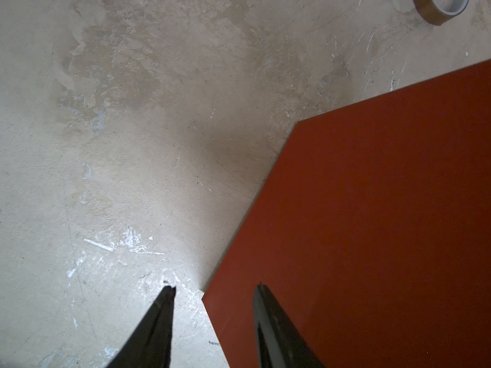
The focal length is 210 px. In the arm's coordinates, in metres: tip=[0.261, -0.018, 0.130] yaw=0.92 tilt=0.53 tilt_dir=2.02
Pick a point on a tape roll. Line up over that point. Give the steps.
Tape roll: pixel (432, 12)
Going straight down, the gripper lands at: (188, 233)
Offset right in the image ≈ 0.323 m
Offset up in the image ≈ 0.258 m
Image right, in the arm's axes = (cos(yaw), sin(yaw)) = (cos(0.92), sin(0.92)) = (0.606, 0.796)
Image up, in the arm's axes = (-sin(yaw), cos(yaw)) = (-0.796, 0.606)
Move = offset right × image right + offset up × image up = 0.323 × (0.606, 0.796) + 0.258 × (-0.796, 0.606) = (-0.010, 0.413) m
Goal = tip + move = (0.261, -0.018) + (-0.010, 0.413) = (0.251, 0.395) m
Distance to move = √((-0.010)² + 0.413²) = 0.413 m
Lined up already (within 0.02 m)? 0.413 ≥ 0.02, so no
